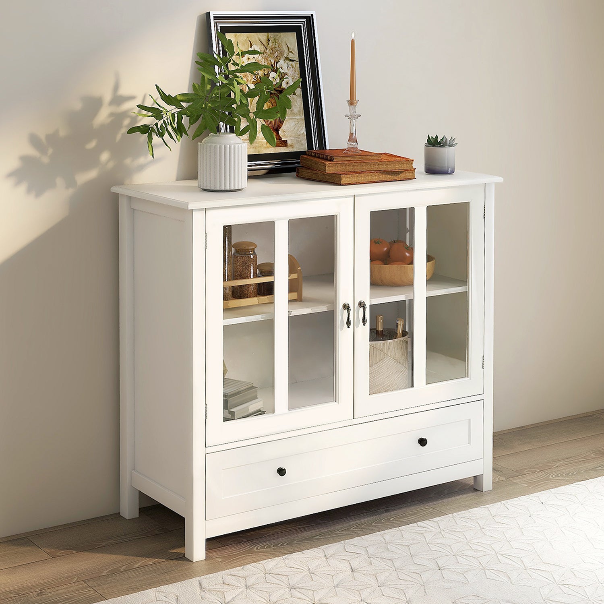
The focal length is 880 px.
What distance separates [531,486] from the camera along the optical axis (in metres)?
3.04

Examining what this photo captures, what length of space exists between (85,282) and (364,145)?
3.56 feet

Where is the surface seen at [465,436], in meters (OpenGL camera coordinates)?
(0.55, -0.45, -2.95)

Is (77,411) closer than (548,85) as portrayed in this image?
Yes

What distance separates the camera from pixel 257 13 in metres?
2.76

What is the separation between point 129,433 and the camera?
8.89 ft

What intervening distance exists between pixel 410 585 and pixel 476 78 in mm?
1878

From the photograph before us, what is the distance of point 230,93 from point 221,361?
84 cm

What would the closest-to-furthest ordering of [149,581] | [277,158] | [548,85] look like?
[149,581] < [277,158] < [548,85]

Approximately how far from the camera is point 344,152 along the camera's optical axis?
2742 mm

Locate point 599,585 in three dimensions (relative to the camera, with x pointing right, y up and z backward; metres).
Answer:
(0.80, -0.76, -2.36)

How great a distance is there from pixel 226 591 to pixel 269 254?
35.8 inches

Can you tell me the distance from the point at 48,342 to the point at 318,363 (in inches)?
31.6

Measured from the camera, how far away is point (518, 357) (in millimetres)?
3627

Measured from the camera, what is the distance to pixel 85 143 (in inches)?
102

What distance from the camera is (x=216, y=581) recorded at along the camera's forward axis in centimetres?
237

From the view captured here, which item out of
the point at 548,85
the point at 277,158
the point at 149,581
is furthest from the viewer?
the point at 548,85

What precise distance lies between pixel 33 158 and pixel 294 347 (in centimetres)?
92

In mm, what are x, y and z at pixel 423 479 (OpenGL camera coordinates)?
(397, -579, -2879)

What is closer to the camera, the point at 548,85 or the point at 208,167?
the point at 208,167

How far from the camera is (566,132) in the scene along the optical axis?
357 centimetres

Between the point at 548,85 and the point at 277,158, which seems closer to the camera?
the point at 277,158

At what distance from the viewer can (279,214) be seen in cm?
246
